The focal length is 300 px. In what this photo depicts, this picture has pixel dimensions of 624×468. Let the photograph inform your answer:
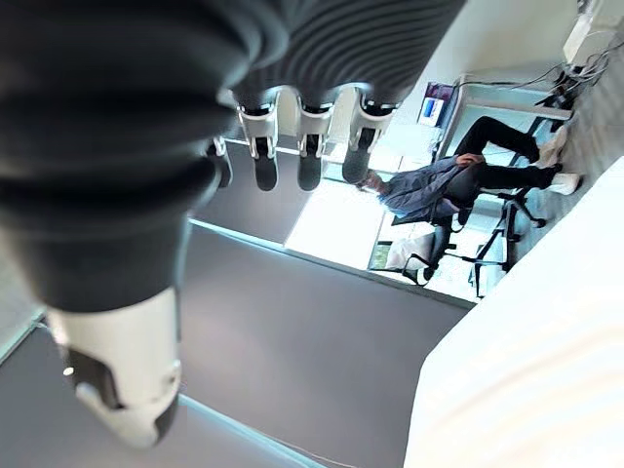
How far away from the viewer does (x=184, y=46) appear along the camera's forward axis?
1.93 inches

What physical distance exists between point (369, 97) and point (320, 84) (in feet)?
0.079

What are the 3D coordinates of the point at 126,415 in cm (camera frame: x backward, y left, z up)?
(-7.7, 4.5, -4.2)

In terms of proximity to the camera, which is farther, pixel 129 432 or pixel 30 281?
pixel 129 432

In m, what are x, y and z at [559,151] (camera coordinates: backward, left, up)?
(-1.444, -1.204, 0.474)

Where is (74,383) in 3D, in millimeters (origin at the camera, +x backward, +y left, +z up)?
(-74, 56, -32)

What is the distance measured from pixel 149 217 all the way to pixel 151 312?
0.024 m

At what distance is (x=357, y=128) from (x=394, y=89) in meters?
0.046

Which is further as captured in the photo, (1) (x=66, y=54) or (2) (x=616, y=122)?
(2) (x=616, y=122)

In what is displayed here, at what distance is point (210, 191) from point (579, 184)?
5.346 feet

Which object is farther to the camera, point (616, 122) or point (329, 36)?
point (616, 122)

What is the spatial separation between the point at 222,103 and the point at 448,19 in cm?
6.0

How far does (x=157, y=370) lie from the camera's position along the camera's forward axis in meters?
0.078

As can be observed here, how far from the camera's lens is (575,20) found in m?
1.463

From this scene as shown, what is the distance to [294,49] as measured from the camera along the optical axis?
77 mm

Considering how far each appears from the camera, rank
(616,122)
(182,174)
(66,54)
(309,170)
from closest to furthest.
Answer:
1. (66,54)
2. (182,174)
3. (309,170)
4. (616,122)

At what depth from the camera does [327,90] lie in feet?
0.320

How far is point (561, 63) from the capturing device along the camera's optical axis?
5.251ft

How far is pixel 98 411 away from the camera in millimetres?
76

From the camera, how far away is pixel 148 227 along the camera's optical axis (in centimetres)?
6.1

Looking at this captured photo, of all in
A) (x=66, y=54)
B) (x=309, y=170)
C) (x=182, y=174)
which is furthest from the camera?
(x=309, y=170)

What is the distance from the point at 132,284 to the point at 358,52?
8.0cm

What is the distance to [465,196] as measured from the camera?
1.406 m
